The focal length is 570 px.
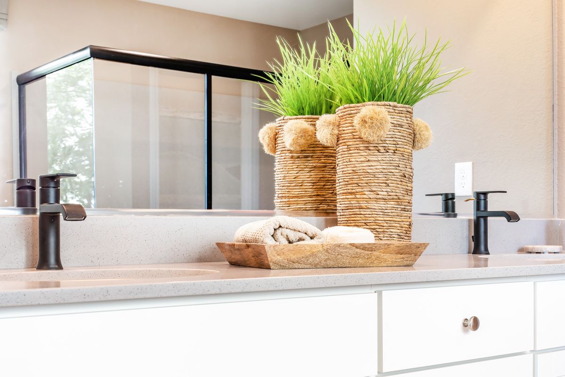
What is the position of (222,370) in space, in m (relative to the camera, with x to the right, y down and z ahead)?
(-0.09, 0.28, 0.86)

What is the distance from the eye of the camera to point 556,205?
1.98m

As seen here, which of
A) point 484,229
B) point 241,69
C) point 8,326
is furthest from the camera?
point 484,229

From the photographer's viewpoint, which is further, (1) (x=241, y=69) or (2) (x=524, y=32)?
(2) (x=524, y=32)

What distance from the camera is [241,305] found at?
0.89m

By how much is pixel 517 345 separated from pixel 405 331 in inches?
12.9

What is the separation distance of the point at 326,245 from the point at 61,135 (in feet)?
1.92

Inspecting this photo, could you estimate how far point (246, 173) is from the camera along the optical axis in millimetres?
1418

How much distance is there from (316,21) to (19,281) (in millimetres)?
1006

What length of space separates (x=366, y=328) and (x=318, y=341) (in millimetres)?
100

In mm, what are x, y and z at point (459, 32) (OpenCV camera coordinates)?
(625, -552, 2014)

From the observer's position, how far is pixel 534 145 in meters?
1.99

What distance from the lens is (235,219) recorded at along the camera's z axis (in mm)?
1410

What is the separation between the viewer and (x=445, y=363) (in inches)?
43.4

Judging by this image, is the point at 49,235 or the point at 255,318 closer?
the point at 255,318

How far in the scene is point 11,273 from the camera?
106cm

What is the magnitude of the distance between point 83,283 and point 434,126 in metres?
1.31

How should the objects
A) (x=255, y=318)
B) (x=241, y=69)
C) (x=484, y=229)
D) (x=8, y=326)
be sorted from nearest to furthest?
(x=8, y=326), (x=255, y=318), (x=241, y=69), (x=484, y=229)

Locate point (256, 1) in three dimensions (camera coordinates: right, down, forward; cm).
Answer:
(-7, -47, 143)

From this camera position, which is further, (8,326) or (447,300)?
(447,300)

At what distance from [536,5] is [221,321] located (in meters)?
1.73

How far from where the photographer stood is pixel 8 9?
1.17 metres

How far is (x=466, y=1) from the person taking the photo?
6.75ft
